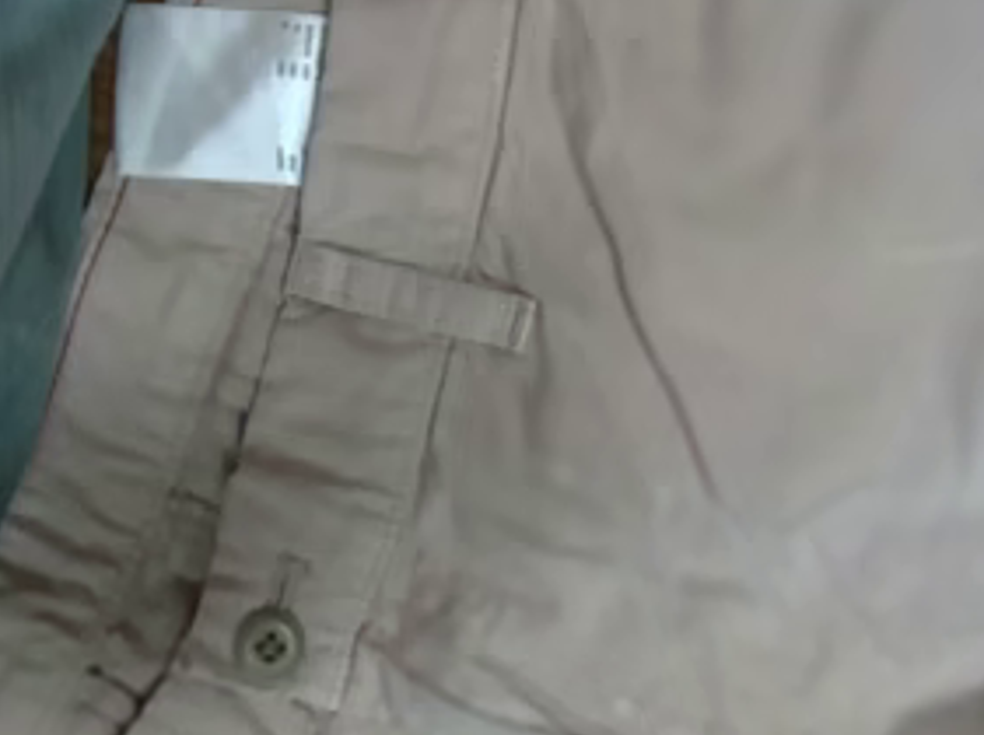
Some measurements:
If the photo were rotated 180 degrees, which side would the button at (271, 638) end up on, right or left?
right

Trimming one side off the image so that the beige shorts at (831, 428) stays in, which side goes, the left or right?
left

